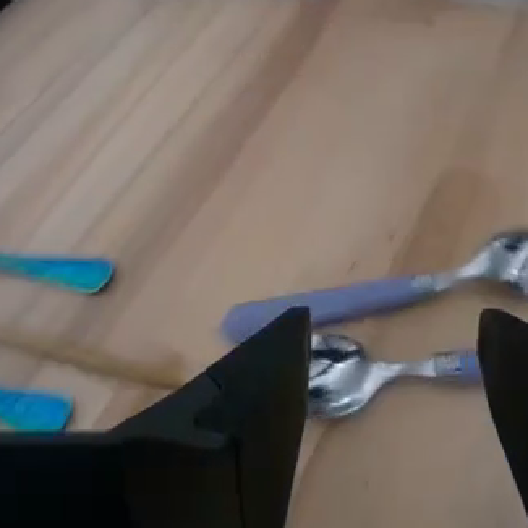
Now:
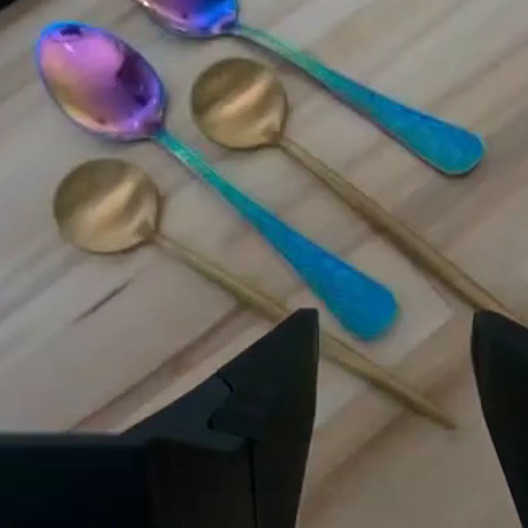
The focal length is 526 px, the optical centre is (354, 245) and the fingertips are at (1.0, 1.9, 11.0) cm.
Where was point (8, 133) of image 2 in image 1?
out of view
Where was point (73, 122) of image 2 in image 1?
out of view
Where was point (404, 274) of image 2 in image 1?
[71, 380]
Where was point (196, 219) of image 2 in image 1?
out of view
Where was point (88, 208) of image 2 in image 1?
out of view
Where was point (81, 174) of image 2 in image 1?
out of view
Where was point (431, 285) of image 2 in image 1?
[93, 379]
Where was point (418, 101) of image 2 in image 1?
[60, 252]
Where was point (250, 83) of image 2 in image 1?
out of view
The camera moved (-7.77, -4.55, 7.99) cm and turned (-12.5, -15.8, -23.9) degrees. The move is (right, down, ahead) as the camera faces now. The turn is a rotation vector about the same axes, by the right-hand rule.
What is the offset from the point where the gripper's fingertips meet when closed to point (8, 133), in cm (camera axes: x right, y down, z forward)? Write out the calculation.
In image 1: out of view, so can't triangulate
Depth ≈ 23.6 cm
Right of the camera ≈ -15.7 cm
Down from the camera ≈ -5.1 cm
Offset = (right, down, depth) - fingertips = (-15.7, -5.1, 23.6) - (1.0, 1.9, 11.0) = (-16.7, -7.0, 12.6) cm
Would the fingertips close on that exact spot? no
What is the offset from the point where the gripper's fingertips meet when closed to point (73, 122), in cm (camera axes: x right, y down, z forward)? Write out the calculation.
In image 1: out of view, so can't triangulate
Depth ≈ 22.3 cm
Right of the camera = (x - centre x) × depth / focal length = (73 - 354) × 22.3 / 526 = -11.9 cm
Down from the camera = (y - centre y) × depth / focal length = (122 - 245) × 22.3 / 526 = -5.2 cm
Offset = (right, down, depth) - fingertips = (-11.9, -5.2, 22.3) - (1.0, 1.9, 11.0) = (-12.9, -7.1, 11.3) cm
Would the fingertips close on that exact spot? no
